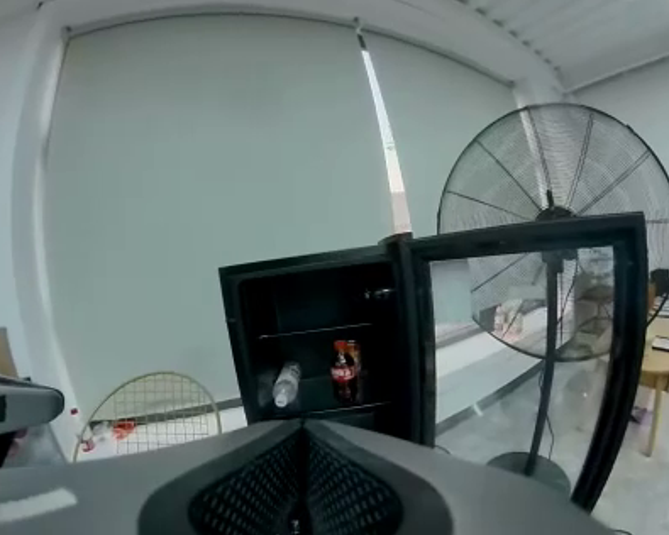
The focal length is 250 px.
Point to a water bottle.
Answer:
(287,385)

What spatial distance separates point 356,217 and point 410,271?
33.88 inches

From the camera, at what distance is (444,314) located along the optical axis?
1.442 feet

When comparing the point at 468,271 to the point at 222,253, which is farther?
the point at 222,253

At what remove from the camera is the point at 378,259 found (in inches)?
19.72

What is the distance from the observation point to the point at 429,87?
151.2 cm

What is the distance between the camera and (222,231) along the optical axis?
1.03 m

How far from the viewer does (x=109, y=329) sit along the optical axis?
830 millimetres

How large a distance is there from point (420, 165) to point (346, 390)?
51.44 inches

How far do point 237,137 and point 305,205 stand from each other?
0.44m

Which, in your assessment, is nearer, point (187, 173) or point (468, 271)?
point (468, 271)

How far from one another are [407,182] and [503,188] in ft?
2.27

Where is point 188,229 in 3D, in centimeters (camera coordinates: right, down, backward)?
(-60.6, -17.1, -97.9)

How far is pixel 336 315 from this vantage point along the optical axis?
746 millimetres

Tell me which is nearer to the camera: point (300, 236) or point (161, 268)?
point (161, 268)

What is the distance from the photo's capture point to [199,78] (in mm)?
997

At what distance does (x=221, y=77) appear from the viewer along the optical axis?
1.04 metres

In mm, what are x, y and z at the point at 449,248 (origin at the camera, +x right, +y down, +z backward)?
(188, -34, -408)
